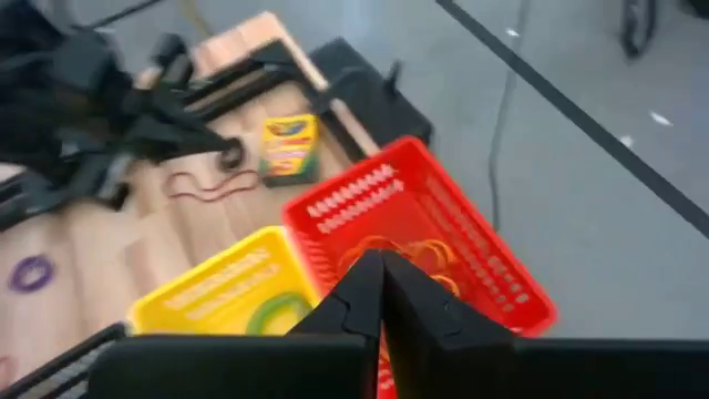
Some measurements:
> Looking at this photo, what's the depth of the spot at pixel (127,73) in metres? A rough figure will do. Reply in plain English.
Around 0.3 metres.
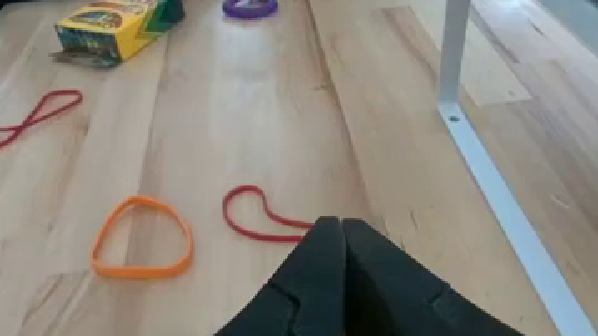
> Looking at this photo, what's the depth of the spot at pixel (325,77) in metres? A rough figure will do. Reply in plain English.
Around 0.4 metres.
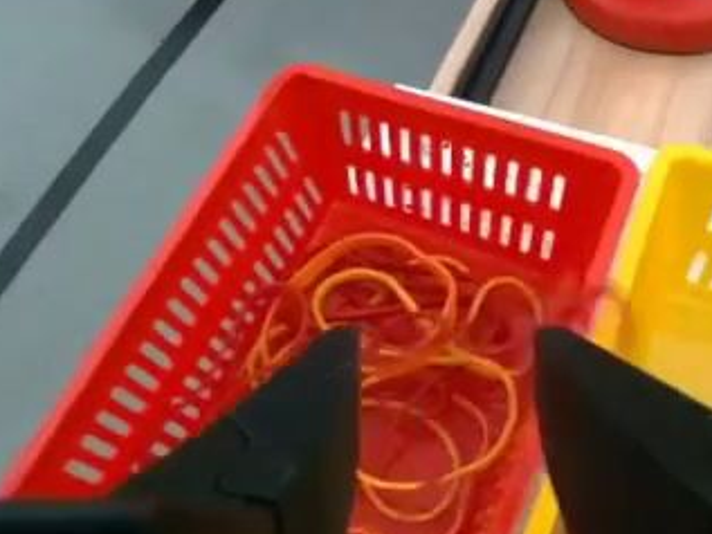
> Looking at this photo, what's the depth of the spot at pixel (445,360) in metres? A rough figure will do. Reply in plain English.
Around 0.2 metres.
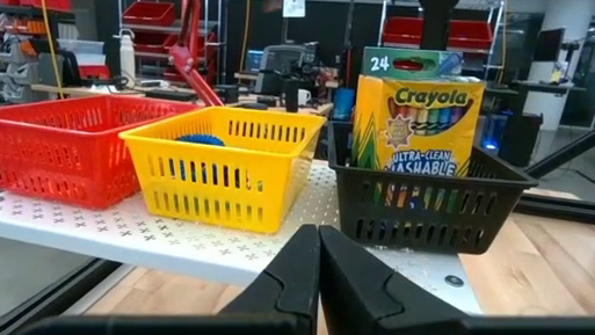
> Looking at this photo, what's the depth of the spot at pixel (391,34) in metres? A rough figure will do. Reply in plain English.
Around 4.4 metres.
